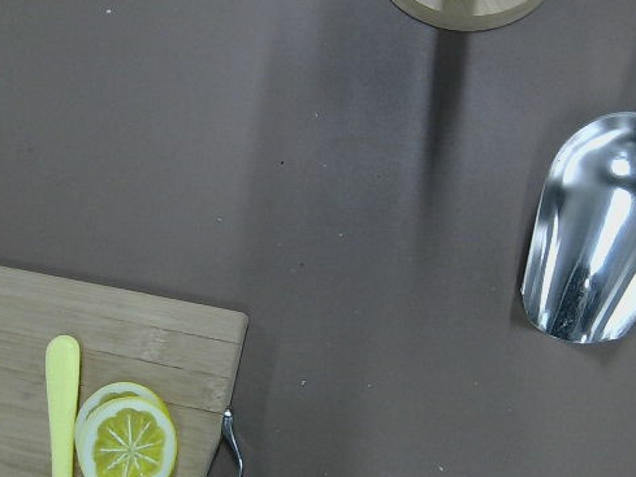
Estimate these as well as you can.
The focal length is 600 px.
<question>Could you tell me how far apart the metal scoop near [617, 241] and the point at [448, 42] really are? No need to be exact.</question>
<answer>Approximately 19 cm</answer>
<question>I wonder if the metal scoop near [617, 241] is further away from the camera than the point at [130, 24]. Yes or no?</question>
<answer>No</answer>
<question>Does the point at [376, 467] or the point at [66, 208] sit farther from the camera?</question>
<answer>The point at [66, 208]</answer>
